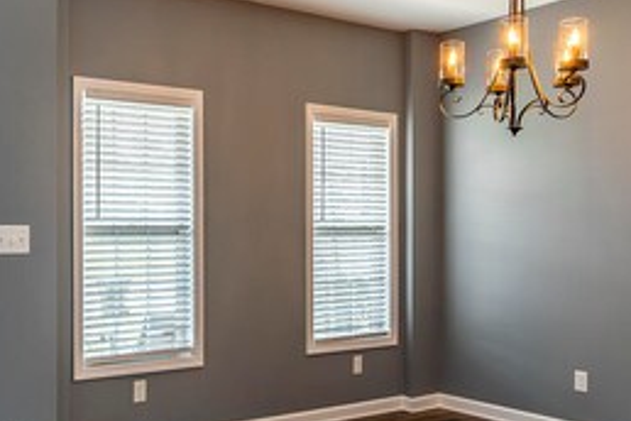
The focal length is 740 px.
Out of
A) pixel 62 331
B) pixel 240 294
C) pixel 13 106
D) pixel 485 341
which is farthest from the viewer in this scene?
pixel 485 341

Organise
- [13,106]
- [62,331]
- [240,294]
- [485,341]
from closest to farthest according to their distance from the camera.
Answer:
[13,106]
[62,331]
[240,294]
[485,341]

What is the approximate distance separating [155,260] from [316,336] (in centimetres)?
134

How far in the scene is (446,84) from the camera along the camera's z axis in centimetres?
338

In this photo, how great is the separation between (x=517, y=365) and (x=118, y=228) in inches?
113

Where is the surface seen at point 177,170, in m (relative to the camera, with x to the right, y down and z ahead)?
(-0.84, -0.24, 4.35)

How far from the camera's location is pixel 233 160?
4621 mm

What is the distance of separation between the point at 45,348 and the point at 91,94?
151 cm

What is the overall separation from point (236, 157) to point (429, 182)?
169cm

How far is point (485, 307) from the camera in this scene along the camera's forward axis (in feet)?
18.0

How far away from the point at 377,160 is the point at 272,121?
1.00 metres

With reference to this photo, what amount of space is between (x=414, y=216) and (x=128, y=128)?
2337 millimetres

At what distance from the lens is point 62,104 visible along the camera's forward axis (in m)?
3.83

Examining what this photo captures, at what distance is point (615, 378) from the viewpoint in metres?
4.82

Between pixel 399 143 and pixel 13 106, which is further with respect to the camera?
pixel 399 143

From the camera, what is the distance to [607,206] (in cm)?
490

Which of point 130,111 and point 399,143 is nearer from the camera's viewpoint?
point 130,111

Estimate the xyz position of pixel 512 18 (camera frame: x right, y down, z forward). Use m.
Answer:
(0.78, -0.79, 3.32)

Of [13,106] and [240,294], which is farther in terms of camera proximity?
[240,294]

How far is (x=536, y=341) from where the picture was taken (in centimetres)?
518

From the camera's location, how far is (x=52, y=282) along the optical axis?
3.21 metres

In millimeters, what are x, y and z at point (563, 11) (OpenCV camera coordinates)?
(1488, -1238, 5066)

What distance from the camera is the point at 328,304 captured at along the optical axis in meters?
5.13
